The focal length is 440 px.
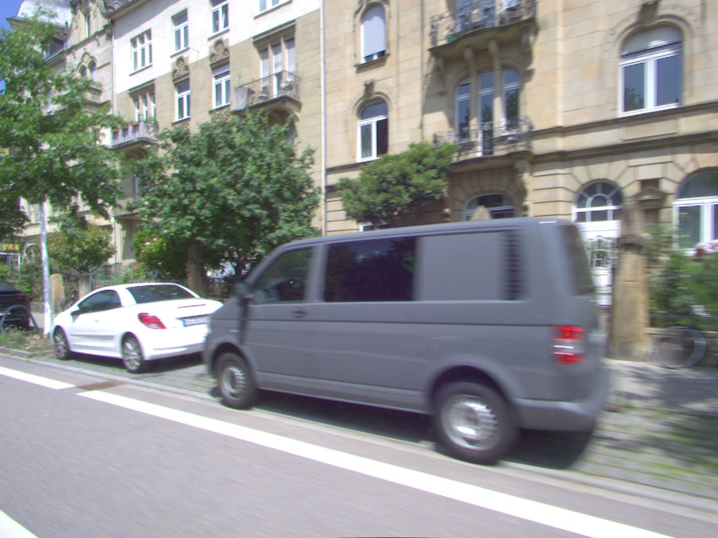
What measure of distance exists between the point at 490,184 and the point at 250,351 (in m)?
10.9

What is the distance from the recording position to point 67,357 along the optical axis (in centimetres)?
874

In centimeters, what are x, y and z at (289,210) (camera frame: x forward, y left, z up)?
(1204, 186, 153)

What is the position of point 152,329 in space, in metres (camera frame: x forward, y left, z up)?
(7.24, 3.27, -0.93)

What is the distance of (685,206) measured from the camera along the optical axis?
36.4ft

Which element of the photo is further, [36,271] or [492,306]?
[36,271]

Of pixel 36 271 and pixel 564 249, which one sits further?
pixel 36 271

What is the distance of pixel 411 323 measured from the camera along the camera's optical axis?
12.6 ft

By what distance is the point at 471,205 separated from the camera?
14.9 m

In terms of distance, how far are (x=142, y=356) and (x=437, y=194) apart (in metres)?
8.48

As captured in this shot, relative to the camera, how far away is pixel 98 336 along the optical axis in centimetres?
797

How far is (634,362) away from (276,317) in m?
5.56

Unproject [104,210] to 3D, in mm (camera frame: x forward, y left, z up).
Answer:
(11772, 6506, 1448)

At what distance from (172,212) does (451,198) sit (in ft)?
27.7

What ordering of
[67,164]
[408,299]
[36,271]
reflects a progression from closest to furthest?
[408,299]
[67,164]
[36,271]

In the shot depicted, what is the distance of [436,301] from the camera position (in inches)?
147

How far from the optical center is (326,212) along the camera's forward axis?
1804cm

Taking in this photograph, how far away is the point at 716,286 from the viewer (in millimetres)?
6744

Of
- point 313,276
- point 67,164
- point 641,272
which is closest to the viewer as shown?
point 313,276

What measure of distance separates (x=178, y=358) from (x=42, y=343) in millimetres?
4137

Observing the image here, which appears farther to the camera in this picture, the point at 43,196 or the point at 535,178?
the point at 535,178

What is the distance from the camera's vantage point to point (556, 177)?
12.6 meters

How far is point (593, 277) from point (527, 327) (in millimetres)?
860
